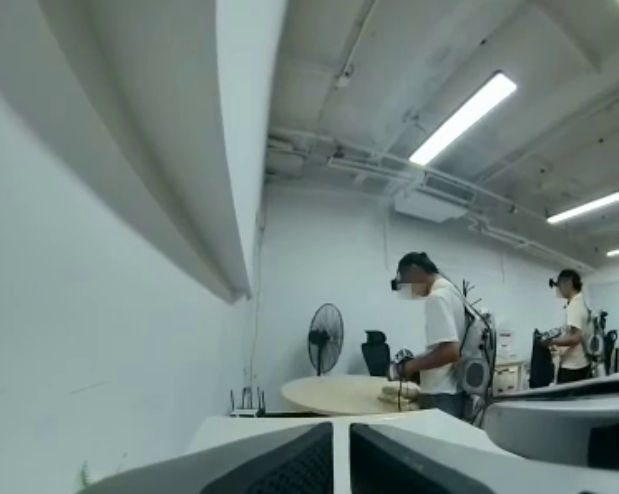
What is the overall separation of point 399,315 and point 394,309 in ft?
0.364

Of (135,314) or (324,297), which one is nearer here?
(135,314)

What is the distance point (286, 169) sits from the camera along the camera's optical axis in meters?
3.186

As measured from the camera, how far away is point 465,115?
1.776m

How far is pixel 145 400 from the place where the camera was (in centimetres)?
43.8

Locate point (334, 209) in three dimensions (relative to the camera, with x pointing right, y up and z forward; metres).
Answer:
(0.328, 0.505, 3.395)

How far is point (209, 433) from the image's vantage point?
265 mm

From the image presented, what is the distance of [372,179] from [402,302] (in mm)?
1768

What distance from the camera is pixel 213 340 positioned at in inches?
50.27

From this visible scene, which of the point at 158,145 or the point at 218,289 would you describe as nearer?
the point at 158,145

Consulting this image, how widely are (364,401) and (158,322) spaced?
3.804 ft

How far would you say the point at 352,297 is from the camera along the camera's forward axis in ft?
9.871

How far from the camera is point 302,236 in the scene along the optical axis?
3203 mm

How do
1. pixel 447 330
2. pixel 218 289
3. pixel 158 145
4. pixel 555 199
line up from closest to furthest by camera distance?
pixel 158 145
pixel 447 330
pixel 218 289
pixel 555 199

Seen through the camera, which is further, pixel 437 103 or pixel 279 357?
pixel 279 357

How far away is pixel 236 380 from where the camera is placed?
6.957 feet

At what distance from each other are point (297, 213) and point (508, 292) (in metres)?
3.585

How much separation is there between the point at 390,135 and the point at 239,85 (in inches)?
98.21

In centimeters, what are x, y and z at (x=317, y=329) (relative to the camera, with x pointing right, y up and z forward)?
(8.3, -89.2, 262.6)

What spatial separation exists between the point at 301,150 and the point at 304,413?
2593mm

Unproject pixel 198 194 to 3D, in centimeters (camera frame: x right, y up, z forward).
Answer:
(-28.2, 13.9, 63.3)

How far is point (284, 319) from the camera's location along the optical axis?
281.2 cm

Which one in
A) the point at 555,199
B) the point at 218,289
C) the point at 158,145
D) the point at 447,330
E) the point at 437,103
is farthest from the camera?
the point at 555,199
